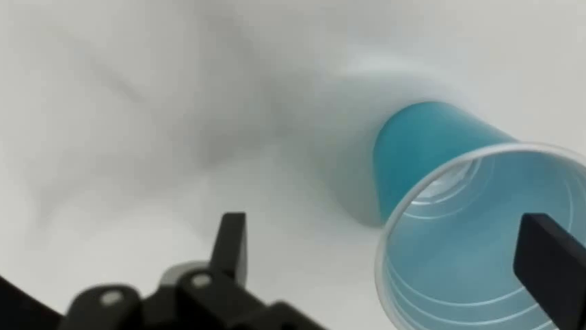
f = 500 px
camera to the point at (224, 326) distance pls
Answer: It's 95 mm away.
camera to the point at (365, 172) distance pls
Answer: It's 306 mm away.
camera to the point at (347, 170) distance pls
Answer: It's 306 mm away.
camera to the point at (544, 224) distance pls
Answer: It's 147 mm away.
camera to the point at (230, 276) distance pls
Answer: It's 123 mm away.
